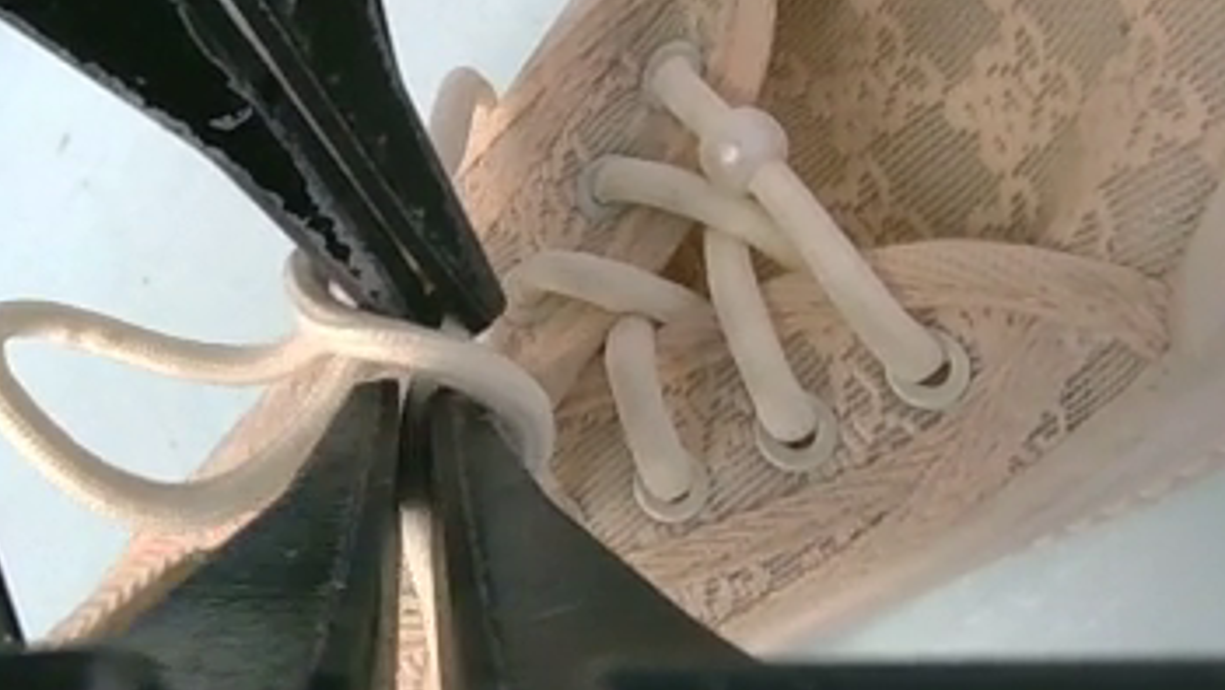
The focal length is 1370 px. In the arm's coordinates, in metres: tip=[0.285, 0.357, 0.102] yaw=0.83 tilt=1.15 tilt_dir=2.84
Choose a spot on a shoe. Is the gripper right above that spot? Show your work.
Shoe: pixel (1034, 113)
Where the gripper would land: (543, 402)
Error right in the picture ≈ 0.050 m
Error up in the picture ≈ 0.032 m
Picture right, in the arm's axes = (cos(yaw), sin(yaw)) = (cos(0.83), sin(0.83)) = (0.675, 0.738)
Picture up, in the arm's axes = (-sin(yaw), cos(yaw)) = (-0.738, 0.675)
Move = error right × picture right + error up × picture up = 0.050 × (0.675, 0.738) + 0.032 × (-0.738, 0.675) = (0.010, 0.059) m
Target = tip + move = (0.285, 0.357) + (0.010, 0.059) = (0.295, 0.416) m
Length of the move = √(0.010² + 0.059²) = 0.060 m
Lined up (within 0.02 m)? 0.060 ≥ 0.02, so no
